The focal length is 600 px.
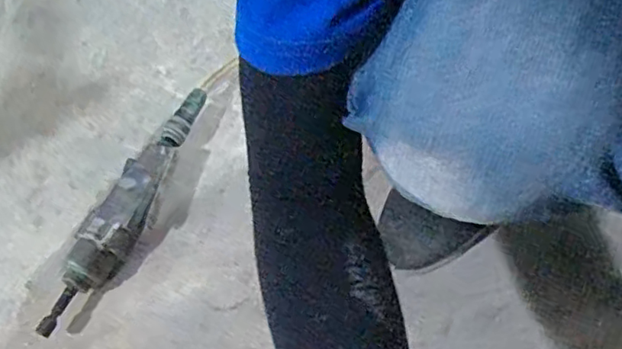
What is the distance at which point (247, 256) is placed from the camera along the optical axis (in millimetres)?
643

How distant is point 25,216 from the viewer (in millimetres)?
681

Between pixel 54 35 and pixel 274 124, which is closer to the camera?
pixel 274 124

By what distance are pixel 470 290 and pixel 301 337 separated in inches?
12.48

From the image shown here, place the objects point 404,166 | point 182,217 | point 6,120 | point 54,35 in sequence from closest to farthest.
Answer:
point 404,166 → point 182,217 → point 6,120 → point 54,35

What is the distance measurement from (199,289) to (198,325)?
37 mm

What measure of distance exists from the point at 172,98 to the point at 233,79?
0.271 ft

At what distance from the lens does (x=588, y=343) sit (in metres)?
0.57

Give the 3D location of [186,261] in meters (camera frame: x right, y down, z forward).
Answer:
(-0.129, 0.091, 0.621)

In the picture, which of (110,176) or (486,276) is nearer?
(486,276)

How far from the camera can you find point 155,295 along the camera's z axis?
595 mm

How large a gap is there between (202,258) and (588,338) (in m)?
0.39

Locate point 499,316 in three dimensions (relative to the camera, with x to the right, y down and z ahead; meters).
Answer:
(0.181, 0.137, 0.580)

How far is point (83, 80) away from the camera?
78.0 cm

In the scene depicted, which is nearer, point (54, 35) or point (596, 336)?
point (596, 336)

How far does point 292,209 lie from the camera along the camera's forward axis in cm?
33.7

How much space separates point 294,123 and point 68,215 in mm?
437

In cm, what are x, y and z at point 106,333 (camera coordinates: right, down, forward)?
(-20.0, 15.5, 58.1)

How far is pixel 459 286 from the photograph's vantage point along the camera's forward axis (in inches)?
23.38

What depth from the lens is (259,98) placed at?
1.071 feet

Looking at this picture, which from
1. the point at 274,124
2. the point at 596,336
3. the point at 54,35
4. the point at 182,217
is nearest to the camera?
the point at 274,124

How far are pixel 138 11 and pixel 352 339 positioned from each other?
67.0 cm

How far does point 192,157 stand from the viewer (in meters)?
0.68
